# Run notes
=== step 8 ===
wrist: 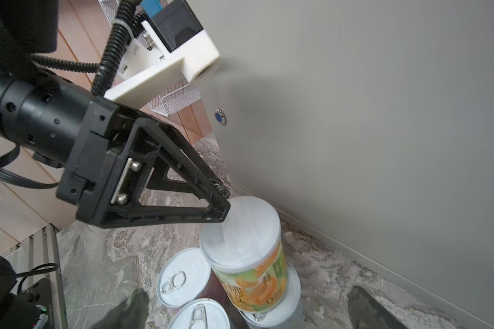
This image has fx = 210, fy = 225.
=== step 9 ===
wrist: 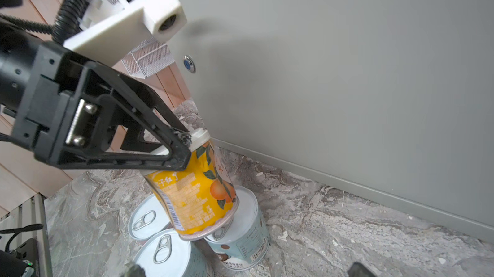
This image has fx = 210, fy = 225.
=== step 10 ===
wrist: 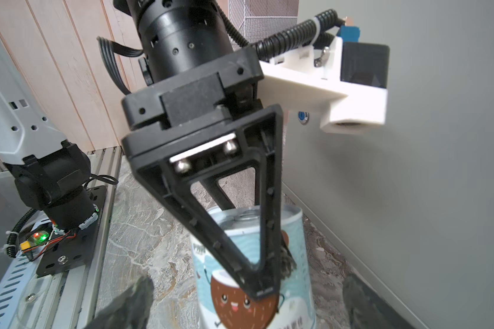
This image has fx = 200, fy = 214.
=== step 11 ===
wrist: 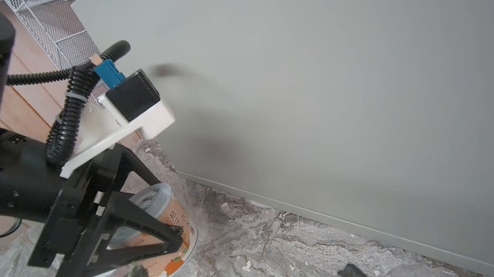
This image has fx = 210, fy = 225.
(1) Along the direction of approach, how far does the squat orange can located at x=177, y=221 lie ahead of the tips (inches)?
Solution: 4 in
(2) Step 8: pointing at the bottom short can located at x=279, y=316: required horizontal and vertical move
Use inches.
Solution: 1 in to the right, 5 in down
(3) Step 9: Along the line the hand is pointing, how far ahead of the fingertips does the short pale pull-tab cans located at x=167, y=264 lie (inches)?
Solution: 3 in
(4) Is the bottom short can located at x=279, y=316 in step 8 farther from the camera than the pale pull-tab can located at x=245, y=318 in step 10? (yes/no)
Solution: yes
